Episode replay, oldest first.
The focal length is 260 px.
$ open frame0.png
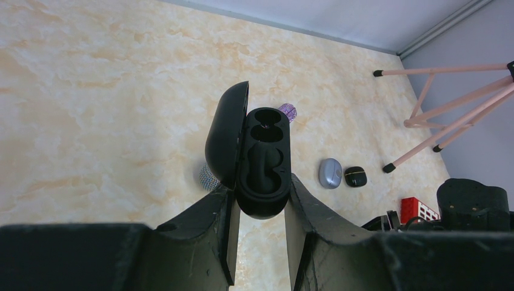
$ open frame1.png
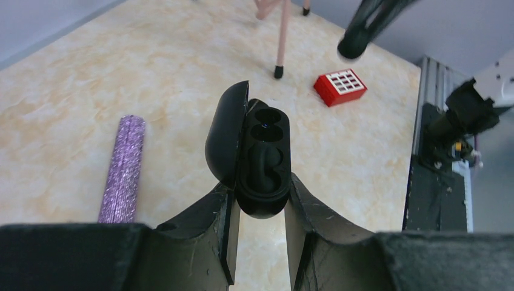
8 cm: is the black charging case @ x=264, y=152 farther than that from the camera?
Yep.
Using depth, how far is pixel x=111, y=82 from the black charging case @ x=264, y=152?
Around 44.7 cm.
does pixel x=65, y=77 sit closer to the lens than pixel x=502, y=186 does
Yep.
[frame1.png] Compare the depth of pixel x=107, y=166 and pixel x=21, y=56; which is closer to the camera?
Pixel x=107, y=166.
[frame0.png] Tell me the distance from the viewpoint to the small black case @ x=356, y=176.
Around 55.3 cm.
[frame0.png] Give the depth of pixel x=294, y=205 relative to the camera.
Around 9.8 cm.
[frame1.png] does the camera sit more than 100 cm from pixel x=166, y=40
Nope.
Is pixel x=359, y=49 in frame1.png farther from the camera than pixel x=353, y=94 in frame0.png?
Nope.
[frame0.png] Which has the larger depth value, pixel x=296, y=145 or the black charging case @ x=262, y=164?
Pixel x=296, y=145.
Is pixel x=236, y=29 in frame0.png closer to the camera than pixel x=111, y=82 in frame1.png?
Nope.
